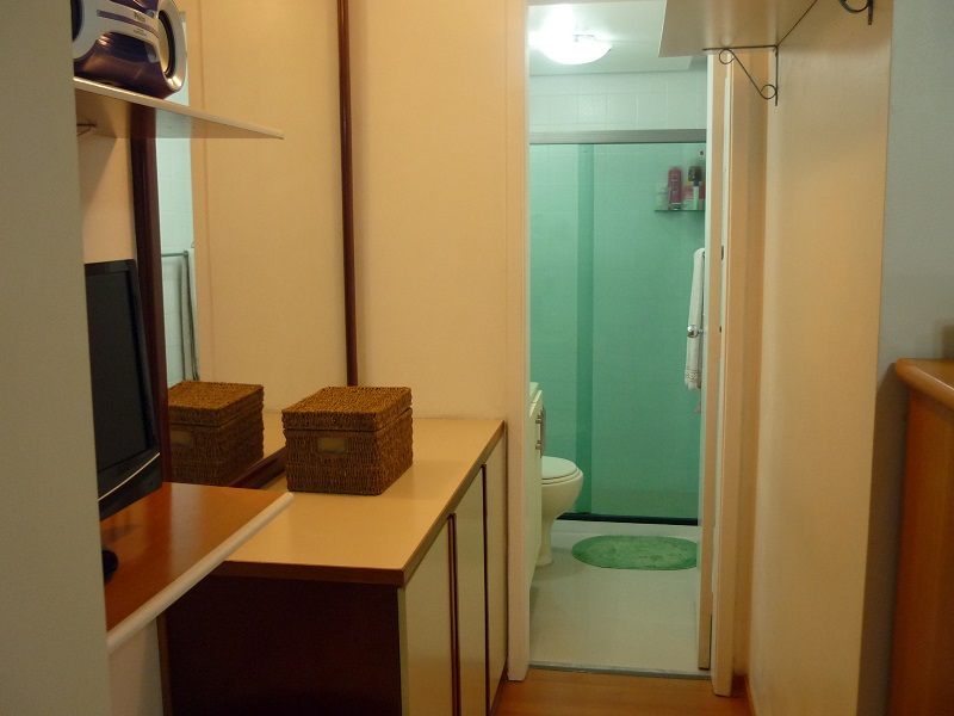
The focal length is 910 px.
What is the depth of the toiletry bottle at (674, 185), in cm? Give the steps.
Edge pixels: (675, 166), (675, 209)
True size ≈ 22.2 cm
Apparent size = 209 − 166 = 43 px
Distance from the camera = focal length × true size ÷ apparent size = 910 × 22.2 ÷ 43 = 469.8 cm
